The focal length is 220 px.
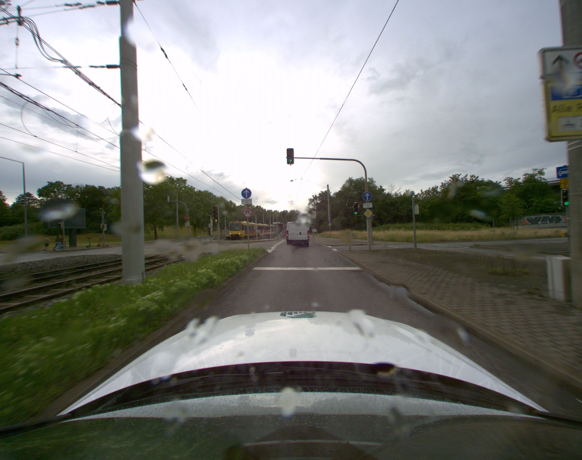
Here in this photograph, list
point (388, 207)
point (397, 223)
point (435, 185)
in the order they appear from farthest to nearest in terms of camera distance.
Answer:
point (435, 185) > point (388, 207) > point (397, 223)

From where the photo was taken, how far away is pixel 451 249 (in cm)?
1391

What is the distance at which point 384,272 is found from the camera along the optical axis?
22.3 feet

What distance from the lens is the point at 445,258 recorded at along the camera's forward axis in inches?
367

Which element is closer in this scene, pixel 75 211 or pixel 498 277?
pixel 498 277

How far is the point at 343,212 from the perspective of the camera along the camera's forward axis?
1893 inches

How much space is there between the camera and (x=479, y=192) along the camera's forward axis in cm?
3668

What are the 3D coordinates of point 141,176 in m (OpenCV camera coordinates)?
(-3.94, -1.33, 5.59)

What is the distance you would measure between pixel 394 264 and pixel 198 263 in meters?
7.17

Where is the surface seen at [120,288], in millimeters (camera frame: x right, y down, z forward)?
(-3526, 1194, 4401)

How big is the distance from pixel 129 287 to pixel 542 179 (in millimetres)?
18214

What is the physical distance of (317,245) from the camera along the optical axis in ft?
64.7

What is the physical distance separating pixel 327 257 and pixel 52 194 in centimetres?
7974

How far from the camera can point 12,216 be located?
76633 millimetres

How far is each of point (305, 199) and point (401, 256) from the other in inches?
1112

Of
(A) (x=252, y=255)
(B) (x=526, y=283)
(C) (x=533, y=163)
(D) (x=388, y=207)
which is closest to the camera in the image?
(B) (x=526, y=283)

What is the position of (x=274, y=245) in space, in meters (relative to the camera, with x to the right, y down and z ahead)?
(-1.86, 1.52, 20.11)

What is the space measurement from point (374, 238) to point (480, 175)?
36.2 metres

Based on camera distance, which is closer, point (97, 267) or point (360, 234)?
point (97, 267)

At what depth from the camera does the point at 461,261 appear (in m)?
8.69

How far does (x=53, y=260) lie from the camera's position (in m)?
11.9

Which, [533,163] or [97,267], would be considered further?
[533,163]

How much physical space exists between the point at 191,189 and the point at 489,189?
70.7 m
